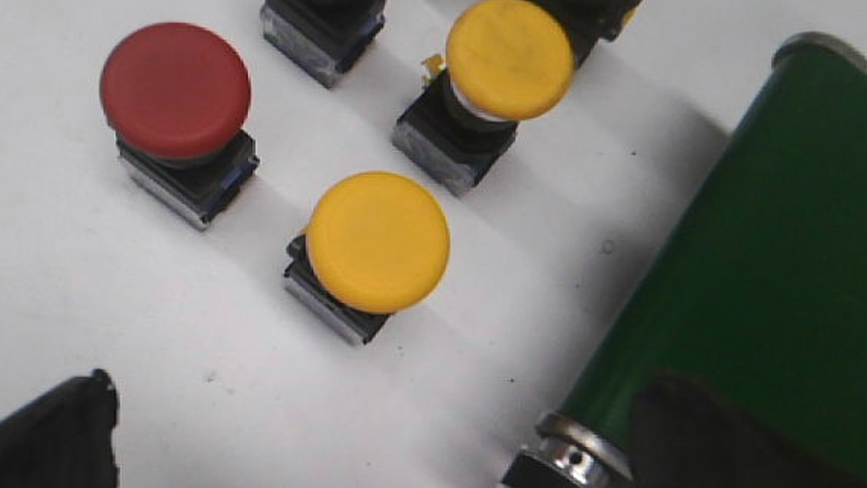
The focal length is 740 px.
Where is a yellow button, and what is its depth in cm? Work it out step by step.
Location: (377, 242)
Endpoints: (314, 210), (441, 273)
Size in the image = sqrt((441 - 314)**2 + (273 - 210)**2) = 142 px
Actual size ~ 3.7 cm
Distance from the camera = focal length * actual size / size in the image = 740 * 3.7 / 142 = 19.3 cm
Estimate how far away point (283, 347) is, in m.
0.257
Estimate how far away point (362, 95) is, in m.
0.284
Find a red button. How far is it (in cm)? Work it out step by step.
Location: (175, 90)
Endpoints: (101, 91), (250, 91)
Size in the image = 250 - 101 = 149 px
Actual size ~ 3.7 cm
Distance from the camera = focal length * actual size / size in the image = 740 * 3.7 / 149 = 18.4 cm
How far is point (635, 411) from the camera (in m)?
0.106
